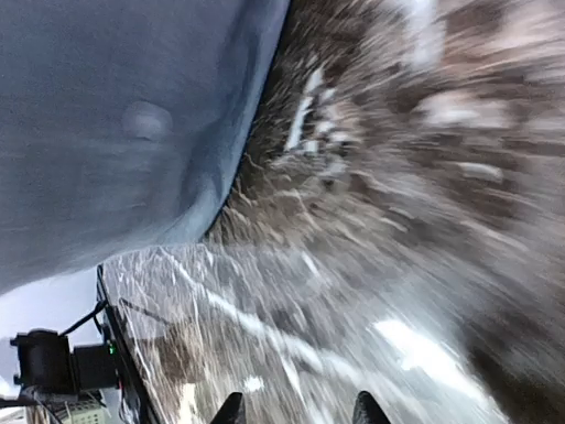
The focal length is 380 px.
closest between the spot at pixel (428, 408) and the spot at pixel (236, 126): spot at pixel (428, 408)
measured depth of the spot at pixel (120, 325) (inches): 18.6
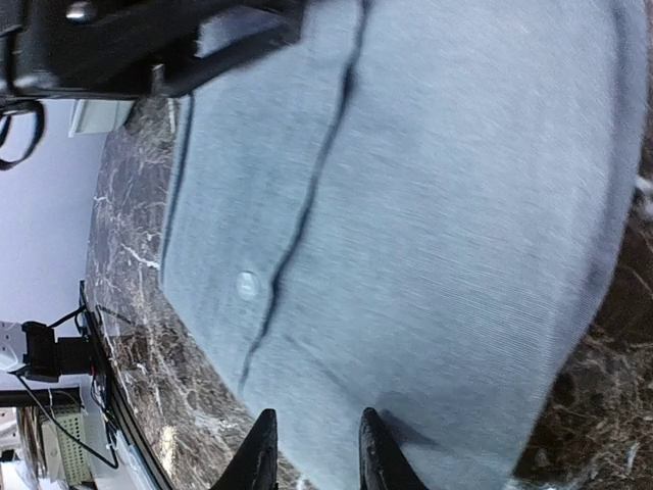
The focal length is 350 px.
closest between the spot at pixel (503, 356) and the spot at pixel (157, 145): spot at pixel (503, 356)
measured depth of the spot at pixel (184, 369) (inches): 9.7
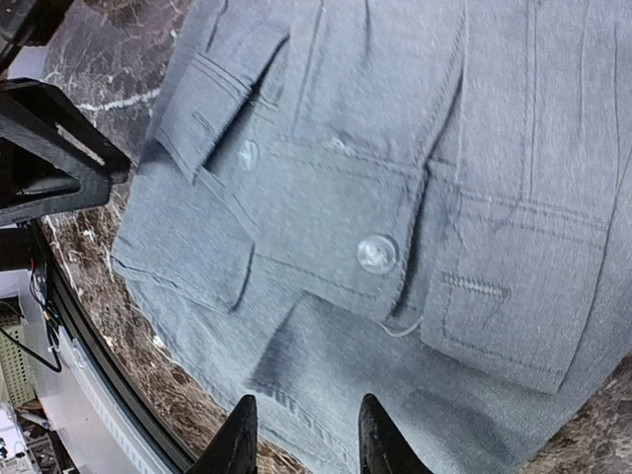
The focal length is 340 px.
closest between the spot at pixel (557, 371) and the spot at pixel (18, 290): spot at pixel (557, 371)
measured depth of the spot at pixel (550, 192) (inches): 3.1
